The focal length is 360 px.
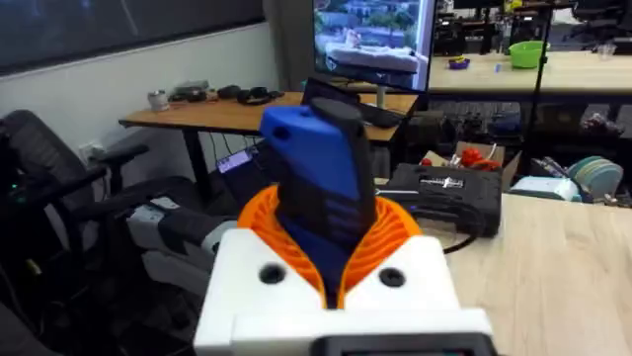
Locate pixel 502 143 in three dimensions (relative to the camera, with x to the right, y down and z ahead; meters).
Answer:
(1.318, -0.209, 2.618)

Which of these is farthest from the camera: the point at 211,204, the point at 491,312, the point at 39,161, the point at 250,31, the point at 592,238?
the point at 250,31

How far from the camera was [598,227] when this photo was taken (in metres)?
0.702

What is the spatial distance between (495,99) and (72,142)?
2.341 m

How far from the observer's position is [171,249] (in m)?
0.493

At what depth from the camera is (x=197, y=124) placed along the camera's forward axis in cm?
185.4

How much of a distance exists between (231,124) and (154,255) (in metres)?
1.353

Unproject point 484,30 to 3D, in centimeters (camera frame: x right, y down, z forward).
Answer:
(196.2, -170.7, 431.9)

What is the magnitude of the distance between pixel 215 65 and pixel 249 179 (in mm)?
2087

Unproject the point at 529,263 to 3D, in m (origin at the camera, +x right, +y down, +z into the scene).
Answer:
(0.366, 0.159, 0.631)

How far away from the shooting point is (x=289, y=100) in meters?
2.043

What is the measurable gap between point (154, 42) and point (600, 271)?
8.536ft

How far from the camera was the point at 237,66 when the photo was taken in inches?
121.95

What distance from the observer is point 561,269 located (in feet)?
2.014

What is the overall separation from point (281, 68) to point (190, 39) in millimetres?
1133

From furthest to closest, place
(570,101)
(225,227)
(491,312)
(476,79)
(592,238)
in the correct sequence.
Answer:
(476,79), (570,101), (592,238), (491,312), (225,227)

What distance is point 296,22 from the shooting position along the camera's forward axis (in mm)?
3286

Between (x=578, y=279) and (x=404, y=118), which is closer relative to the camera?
(x=578, y=279)

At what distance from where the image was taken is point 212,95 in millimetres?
2313

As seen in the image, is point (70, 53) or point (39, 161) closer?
point (39, 161)

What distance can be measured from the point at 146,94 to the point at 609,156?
2761 millimetres

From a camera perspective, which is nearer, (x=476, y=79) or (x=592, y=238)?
(x=592, y=238)

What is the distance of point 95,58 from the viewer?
2.061 m
